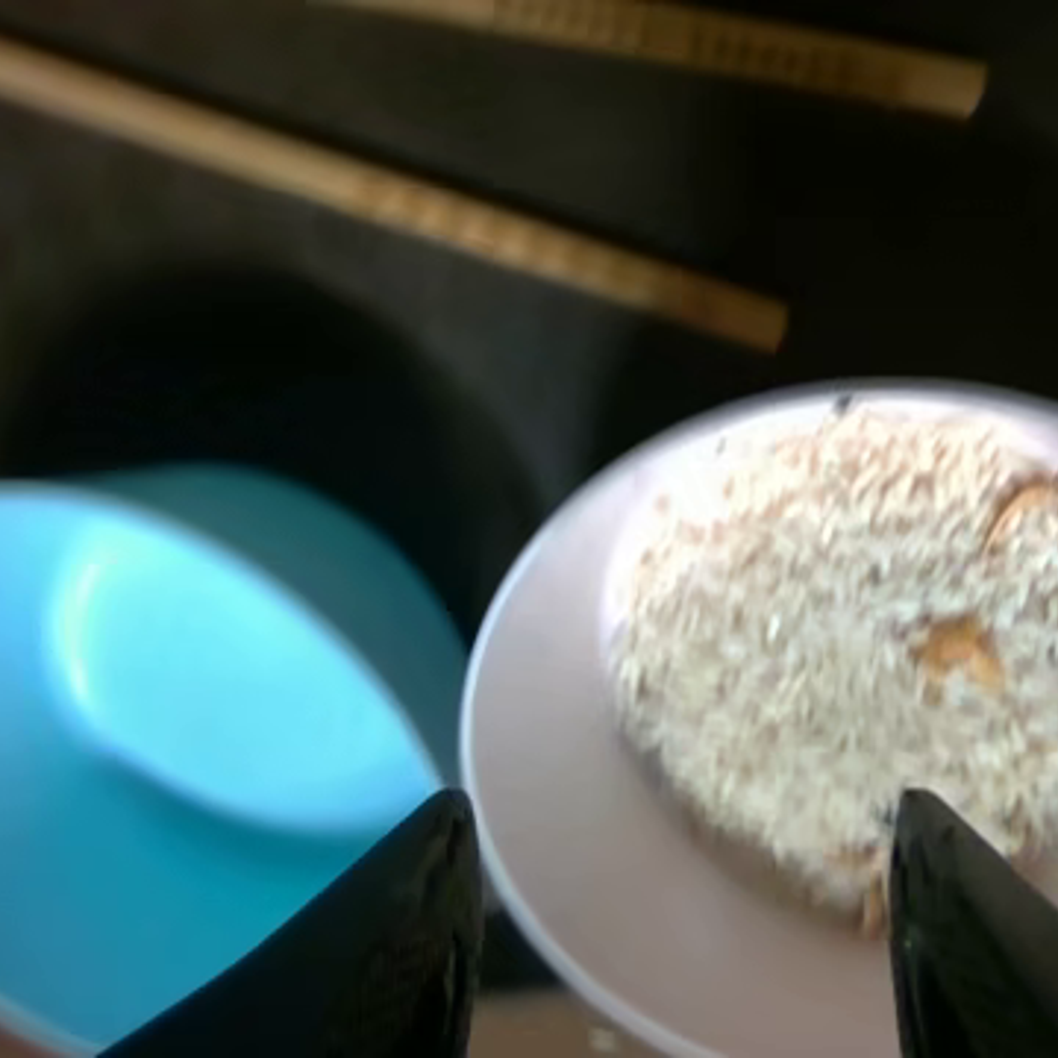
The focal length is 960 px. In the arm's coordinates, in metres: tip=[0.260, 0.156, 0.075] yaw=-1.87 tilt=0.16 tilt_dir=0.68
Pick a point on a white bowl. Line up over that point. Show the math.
White bowl: pixel (724, 974)
Where the gripper would land: (732, 589)
Offset right in the picture ≈ 0.001 m
Offset up in the picture ≈ -0.065 m
Picture right, in the arm's axes = (cos(yaw), sin(yaw)) = (cos(-1.87), sin(-1.87)) = (-0.295, -0.956)
Picture up, in the arm's axes = (-sin(yaw), cos(yaw)) = (0.956, -0.295)
Move = offset right × picture right + offset up × picture up = 0.001 × (-0.295, -0.956) + (-0.065) × (0.956, -0.295) = (-0.062, 0.018) m
Target = tip + move = (0.260, 0.156) + (-0.062, 0.018) = (0.198, 0.174) m
Length of the move = √((-0.062)² + 0.018²) = 0.065 m
Lined up to begin with (within 0.02 m)? 0.065 ≥ 0.02, so no
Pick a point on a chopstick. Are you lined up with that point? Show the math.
Chopstick: pixel (183, 130)
Where the gripper would land: (732, 589)
Offset right in the picture ≈ -0.094 m
Offset up in the picture ≈ 0.074 m
Picture right, in the arm's axes = (cos(yaw), sin(yaw)) = (cos(-1.87), sin(-1.87)) = (-0.295, -0.956)
Picture up, in the arm's axes = (-sin(yaw), cos(yaw)) = (0.956, -0.295)
Move = offset right × picture right + offset up × picture up = -0.094 × (-0.295, -0.956) + 0.074 × (0.956, -0.295) = (0.098, 0.068) m
Target = tip + move = (0.260, 0.156) + (0.098, 0.068) = (0.358, 0.224) m
Length of the move = √(0.098² + 0.068²) = 0.119 m
Lined up (within 0.02 m)? 0.119 ≥ 0.02, so no
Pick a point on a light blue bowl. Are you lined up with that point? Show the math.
Light blue bowl: pixel (124, 671)
Where the gripper would land: (732, 589)
Offset right in the picture ≈ -0.130 m
Offset up in the picture ≈ -0.033 m
Picture right, in the arm's axes = (cos(yaw), sin(yaw)) = (cos(-1.87), sin(-1.87)) = (-0.295, -0.956)
Picture up, in the arm's axes = (-sin(yaw), cos(yaw)) = (0.956, -0.295)
Move = offset right × picture right + offset up × picture up = -0.130 × (-0.295, -0.956) + (-0.033) × (0.956, -0.295) = (0.007, 0.134) m
Target = tip + move = (0.260, 0.156) + (0.007, 0.134) = (0.267, 0.290) m
Length of the move = √(0.007² + 0.134²) = 0.134 m
Lined up (within 0.02 m)? 0.134 ≥ 0.02, so no
